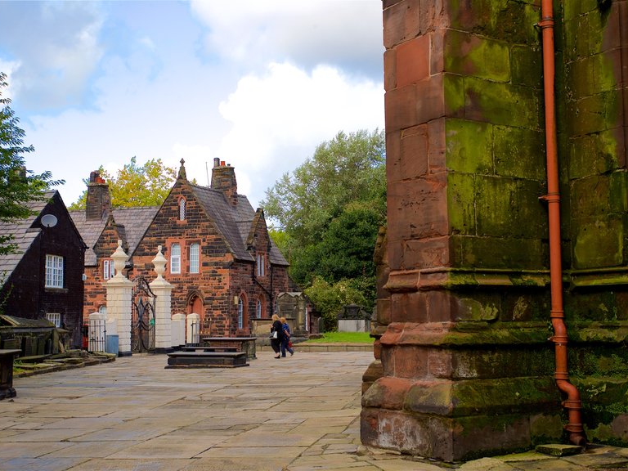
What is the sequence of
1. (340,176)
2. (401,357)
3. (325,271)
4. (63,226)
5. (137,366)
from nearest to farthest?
(401,357)
(137,366)
(63,226)
(325,271)
(340,176)

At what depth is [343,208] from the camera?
60.4m

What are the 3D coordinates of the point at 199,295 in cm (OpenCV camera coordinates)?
(-642, 336, 4513)

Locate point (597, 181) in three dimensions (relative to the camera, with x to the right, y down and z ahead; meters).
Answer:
(2.64, -0.51, 7.65)

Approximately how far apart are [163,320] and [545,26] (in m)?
25.0

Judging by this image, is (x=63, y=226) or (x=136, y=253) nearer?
(x=63, y=226)

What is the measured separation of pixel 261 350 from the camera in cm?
3282

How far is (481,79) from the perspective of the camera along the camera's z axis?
7.57 m

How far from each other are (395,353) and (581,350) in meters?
1.75

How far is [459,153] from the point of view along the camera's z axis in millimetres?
7330

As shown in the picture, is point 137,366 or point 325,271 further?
point 325,271

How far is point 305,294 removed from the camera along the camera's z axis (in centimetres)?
4807

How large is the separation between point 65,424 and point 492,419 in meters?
5.92

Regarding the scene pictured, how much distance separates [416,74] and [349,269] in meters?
46.3

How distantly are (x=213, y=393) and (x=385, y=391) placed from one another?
7363 mm

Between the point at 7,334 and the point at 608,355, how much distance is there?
17.3 metres

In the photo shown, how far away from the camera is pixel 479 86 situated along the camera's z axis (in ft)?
24.8

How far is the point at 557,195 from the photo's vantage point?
303 inches

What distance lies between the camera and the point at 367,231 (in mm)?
54671

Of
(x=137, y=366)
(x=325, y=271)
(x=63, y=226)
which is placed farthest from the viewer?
(x=325, y=271)

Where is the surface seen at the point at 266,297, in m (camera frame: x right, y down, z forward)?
(-2.87, 3.70, 48.47)

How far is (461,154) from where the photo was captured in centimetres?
734
